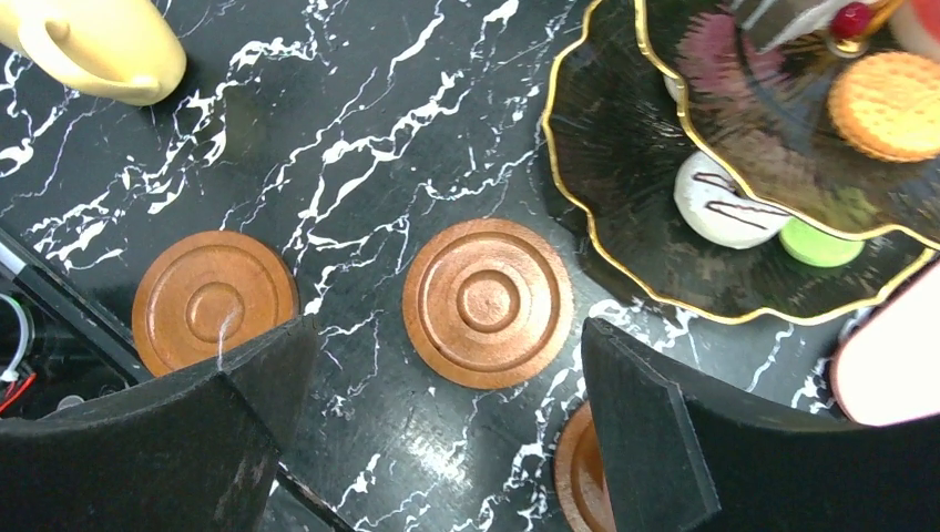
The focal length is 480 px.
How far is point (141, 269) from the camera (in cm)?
33.4
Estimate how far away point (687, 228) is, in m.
0.319
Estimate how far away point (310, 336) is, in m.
0.143
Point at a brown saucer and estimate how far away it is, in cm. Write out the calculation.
Position in the image: (216, 283)
Edges: (133, 329), (279, 259)
Apparent size = sqrt((279 - 133)^2 + (329 - 259)^2) = 162 px
Physical size ≈ 10.6 cm
Depth = focal length * physical size / apparent size = 480 * 10.6 / 162 = 31.4 cm
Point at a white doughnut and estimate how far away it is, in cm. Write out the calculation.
Position in the image: (738, 222)
Edges: (677, 175), (766, 240)
Apparent size = sqrt((766 - 677)^2 + (240 - 175)^2) = 110 px
Physical size ≈ 6.4 cm
Depth = focal length * physical size / apparent size = 480 * 6.4 / 110 = 27.9 cm
